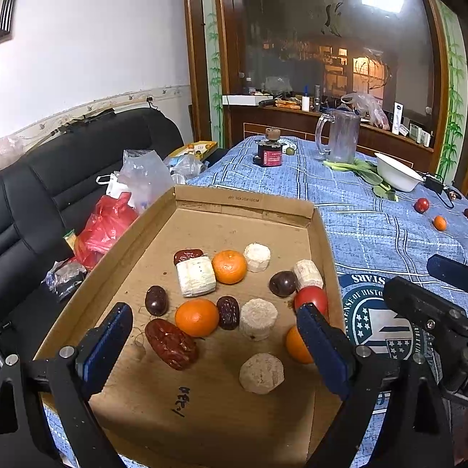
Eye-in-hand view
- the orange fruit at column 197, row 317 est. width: 3.3 cm
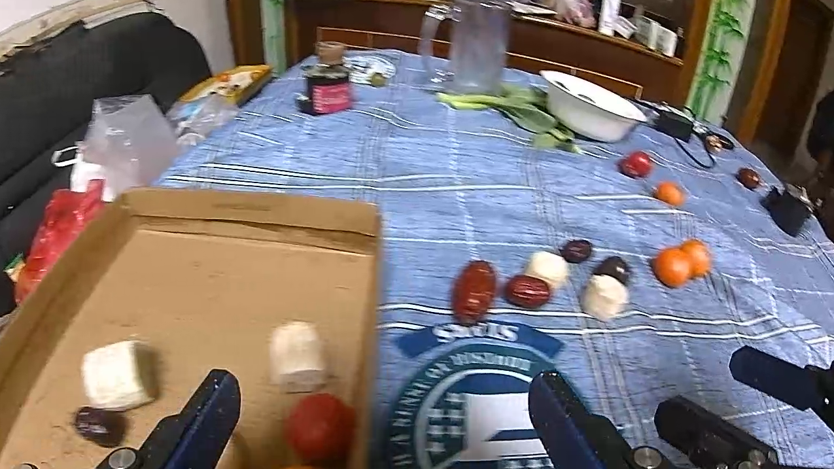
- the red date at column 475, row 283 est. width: 2.7 cm
